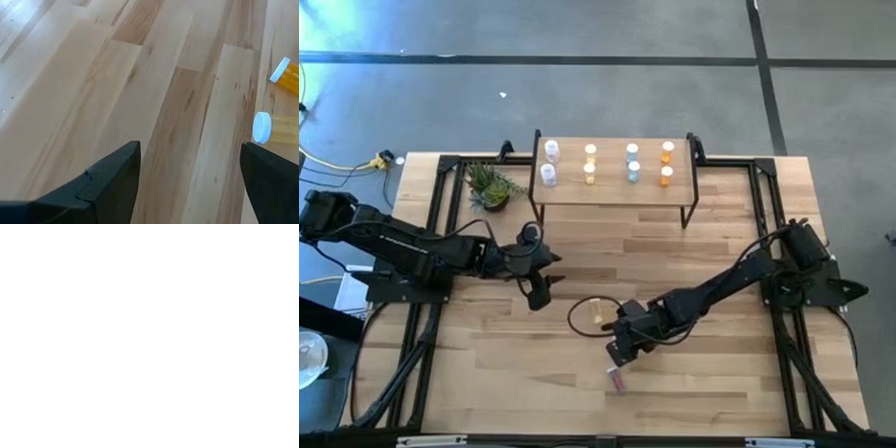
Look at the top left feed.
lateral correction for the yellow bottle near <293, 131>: right
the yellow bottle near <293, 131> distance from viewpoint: 23 centimeters
